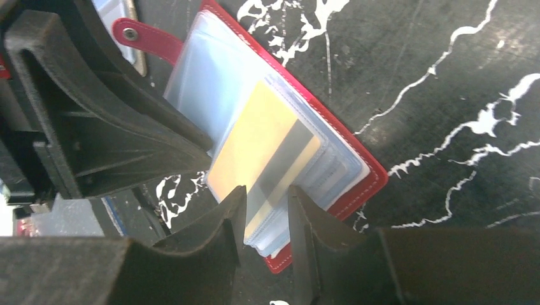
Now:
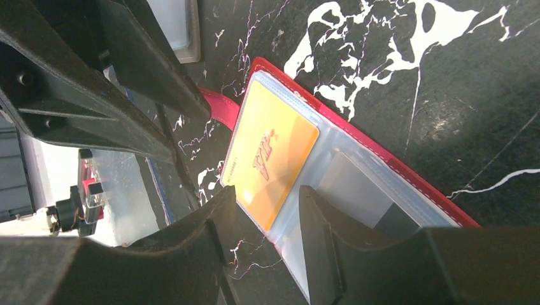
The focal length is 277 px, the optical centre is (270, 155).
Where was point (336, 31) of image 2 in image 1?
[261, 19]
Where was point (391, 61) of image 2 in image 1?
[305, 32]
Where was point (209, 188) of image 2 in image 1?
[169, 197]
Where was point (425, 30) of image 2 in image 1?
[324, 2]
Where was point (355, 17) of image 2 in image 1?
[272, 5]
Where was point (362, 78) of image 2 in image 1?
[287, 51]
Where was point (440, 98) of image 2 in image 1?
[344, 50]
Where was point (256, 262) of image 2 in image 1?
hidden
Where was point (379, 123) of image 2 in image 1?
[307, 83]
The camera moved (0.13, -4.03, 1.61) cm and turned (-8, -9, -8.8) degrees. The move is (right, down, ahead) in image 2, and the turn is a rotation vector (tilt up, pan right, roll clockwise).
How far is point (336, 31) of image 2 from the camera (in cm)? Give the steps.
In image 1: (261, 19)
Lens distortion: small
With the camera's turn undone = (261, 19) rotated by (8, 9, 8.8) degrees = (332, -31)
Shift in y = -31 − 31 = -62 px
Pixels from centre = -31 − 155 = -186 px
Depth = (focal length × move down − pixels from centre × move ahead) ÷ shift = (277 × (-4.03) − (-186) × 1.61) ÷ (-62) = (-1116.31 − (-299.46)) ÷ (-62) = -816.85 ÷ (-62) = 13.2 cm
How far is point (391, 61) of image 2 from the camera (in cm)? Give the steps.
In image 1: (305, 32)
Lens distortion: small
With the camera's turn undone = (305, 32) rotated by (8, 9, 8.8) degrees = (379, -12)
Shift in y = -12 − 61 = -73 px
Pixels from centre = -12 − 155 = -167 px
Depth = (focal length × move down − pixels from centre × move ahead) ÷ shift = (277 × (-4.03) − (-167) × 1.61) ÷ (-73) = (-1116.31 − (-268.87)) ÷ (-73) = -847.44 ÷ (-73) = 11.6 cm
